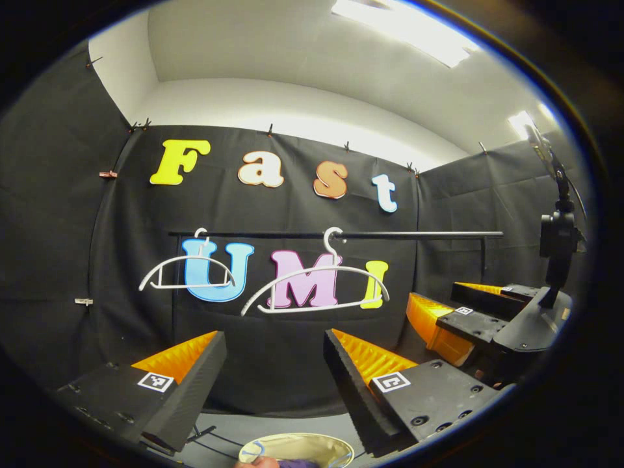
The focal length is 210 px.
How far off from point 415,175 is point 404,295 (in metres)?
1.062

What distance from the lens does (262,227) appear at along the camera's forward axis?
0.997 m

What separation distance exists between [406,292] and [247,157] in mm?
1328

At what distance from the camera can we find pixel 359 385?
76 mm

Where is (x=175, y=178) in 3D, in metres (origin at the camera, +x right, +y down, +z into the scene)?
(-0.677, -0.331, 0.855)

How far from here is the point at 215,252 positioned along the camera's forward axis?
0.866 m

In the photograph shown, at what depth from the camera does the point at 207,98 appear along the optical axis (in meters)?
1.469

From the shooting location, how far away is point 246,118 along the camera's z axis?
5.084 ft

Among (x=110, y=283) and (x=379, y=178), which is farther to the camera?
(x=379, y=178)

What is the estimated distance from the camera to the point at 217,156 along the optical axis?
98.2 cm

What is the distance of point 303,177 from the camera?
1153 millimetres

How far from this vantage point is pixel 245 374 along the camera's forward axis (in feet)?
2.454

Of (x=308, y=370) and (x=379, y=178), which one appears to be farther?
(x=379, y=178)

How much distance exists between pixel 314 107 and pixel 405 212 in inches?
59.72

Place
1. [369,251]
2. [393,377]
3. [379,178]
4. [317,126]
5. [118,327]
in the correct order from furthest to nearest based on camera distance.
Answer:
1. [317,126]
2. [379,178]
3. [369,251]
4. [118,327]
5. [393,377]

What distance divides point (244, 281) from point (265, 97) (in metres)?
2.030

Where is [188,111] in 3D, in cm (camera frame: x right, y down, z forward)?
(-109.5, -134.8, 138.0)
